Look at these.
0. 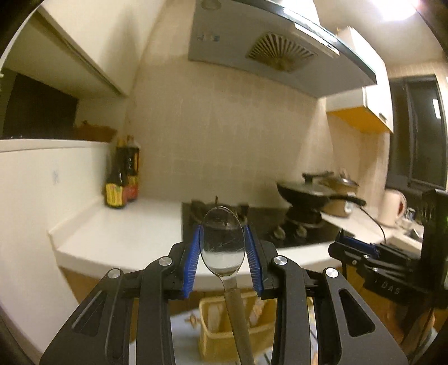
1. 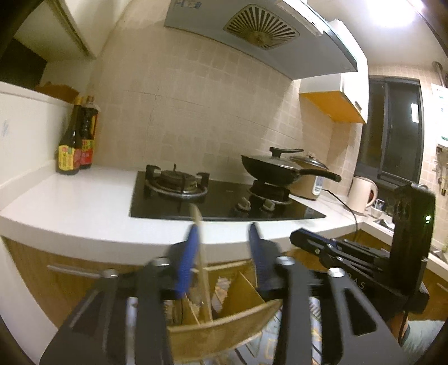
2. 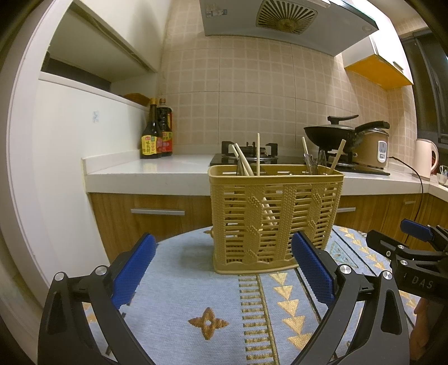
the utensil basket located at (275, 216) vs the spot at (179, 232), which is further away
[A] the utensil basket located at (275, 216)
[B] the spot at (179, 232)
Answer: [B] the spot at (179, 232)
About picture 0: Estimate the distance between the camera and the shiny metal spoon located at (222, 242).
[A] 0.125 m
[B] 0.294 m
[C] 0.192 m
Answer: [A] 0.125 m
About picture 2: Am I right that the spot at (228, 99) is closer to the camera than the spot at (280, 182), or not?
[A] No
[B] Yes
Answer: [A] No
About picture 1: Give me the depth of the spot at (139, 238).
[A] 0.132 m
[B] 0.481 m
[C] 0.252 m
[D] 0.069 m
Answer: [C] 0.252 m
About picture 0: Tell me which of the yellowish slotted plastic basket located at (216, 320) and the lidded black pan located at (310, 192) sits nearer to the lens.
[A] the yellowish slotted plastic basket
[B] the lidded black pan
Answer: [A] the yellowish slotted plastic basket
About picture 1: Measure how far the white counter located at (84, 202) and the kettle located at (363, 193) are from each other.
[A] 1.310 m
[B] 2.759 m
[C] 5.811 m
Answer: [A] 1.310 m
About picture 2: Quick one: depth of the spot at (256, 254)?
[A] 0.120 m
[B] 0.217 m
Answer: [B] 0.217 m
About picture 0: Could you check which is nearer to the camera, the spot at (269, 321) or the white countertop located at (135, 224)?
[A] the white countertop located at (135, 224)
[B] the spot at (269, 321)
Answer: [B] the spot at (269, 321)
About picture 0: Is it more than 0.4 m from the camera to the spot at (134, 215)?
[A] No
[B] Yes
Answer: [B] Yes
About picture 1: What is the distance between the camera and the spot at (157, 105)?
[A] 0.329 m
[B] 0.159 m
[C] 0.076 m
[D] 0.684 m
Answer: [D] 0.684 m
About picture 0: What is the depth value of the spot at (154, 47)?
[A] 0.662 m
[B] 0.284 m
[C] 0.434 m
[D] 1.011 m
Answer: [A] 0.662 m
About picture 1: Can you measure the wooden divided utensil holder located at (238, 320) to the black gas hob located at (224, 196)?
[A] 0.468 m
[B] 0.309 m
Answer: [A] 0.468 m
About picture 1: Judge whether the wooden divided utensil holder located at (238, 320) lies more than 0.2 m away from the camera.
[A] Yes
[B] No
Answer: [B] No
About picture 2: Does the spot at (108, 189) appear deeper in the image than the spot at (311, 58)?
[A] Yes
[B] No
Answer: [B] No
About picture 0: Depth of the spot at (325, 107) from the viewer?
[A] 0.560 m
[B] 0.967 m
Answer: [B] 0.967 m
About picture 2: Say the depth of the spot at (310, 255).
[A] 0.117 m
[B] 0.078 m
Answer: [B] 0.078 m
